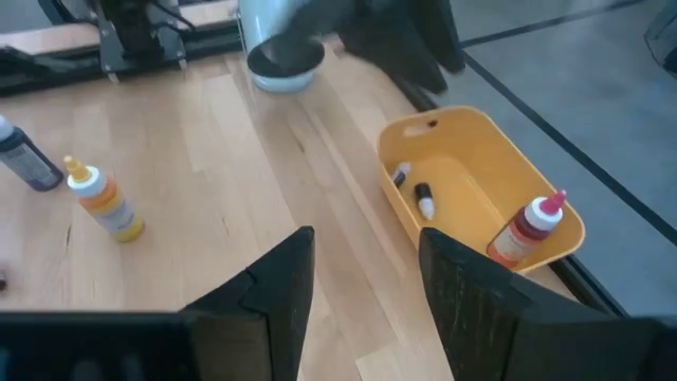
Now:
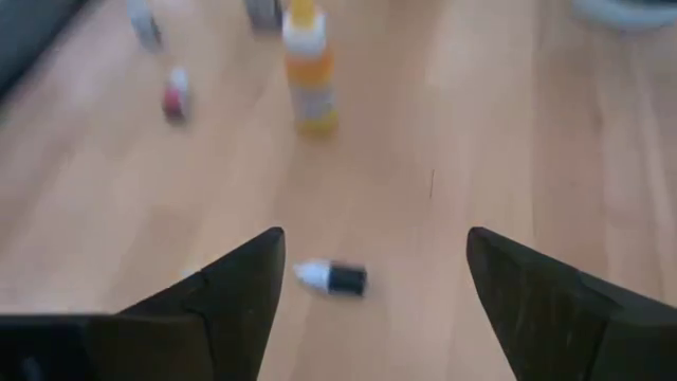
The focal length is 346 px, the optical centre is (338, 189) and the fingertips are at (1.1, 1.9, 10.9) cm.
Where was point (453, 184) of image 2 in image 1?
[238, 218]
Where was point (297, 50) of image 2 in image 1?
[88, 195]
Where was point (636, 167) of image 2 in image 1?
[327, 158]
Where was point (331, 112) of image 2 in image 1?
[135, 217]
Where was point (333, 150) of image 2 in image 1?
[151, 240]
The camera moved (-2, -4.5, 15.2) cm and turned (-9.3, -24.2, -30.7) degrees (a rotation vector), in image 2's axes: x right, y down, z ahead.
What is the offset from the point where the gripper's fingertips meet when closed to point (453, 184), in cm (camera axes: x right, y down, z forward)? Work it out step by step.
In image 1: (238, 218)
Lens distortion: small
With the camera's turn undone = (238, 218) rotated by (9.3, 24.2, 30.7) degrees = (395, 148)
Disparity in x = 395 - 453 = -58 px
Pixels from centre = 395 - 338 = 57 px
Depth = (focal length * move right - pixels from centre * move ahead) / disparity = (346 * (-2) - 57 * 15.2) / (-58) = (-692 - 866.4) / (-58) = -1558.4 / (-58) = 26.9 cm
Right of the camera = (x - centre x) * depth / focal length = (453 - 338) * 26.9 / 346 = 8.9 cm
Down from the camera = (y - centre y) * depth / focal length = (184 - 189) * 26.9 / 346 = -0.4 cm
Offset = (right, down, depth) - fingertips = (8.9, -0.4, 26.9) - (1.1, 1.9, 10.9) = (7.8, -2.3, 16.0) cm
Is that point where the fingertips would close? no
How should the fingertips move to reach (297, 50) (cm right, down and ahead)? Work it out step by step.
In image 1: (88, 195)
Lens distortion: small, but the shift is too small to rely on once the turn is undone
Estimated depth: about 21.6 cm
Right of the camera = (x - centre x) * depth / focal length = (297 - 338) * 21.6 / 346 = -2.6 cm
Down from the camera = (y - centre y) * depth / focal length = (50 - 189) * 21.6 / 346 = -8.7 cm
Offset = (right, down, depth) - fingertips = (-2.6, -8.7, 21.6) - (1.1, 1.9, 10.9) = (-3.7, -10.6, 10.7) cm
Is that point where the fingertips would close? no
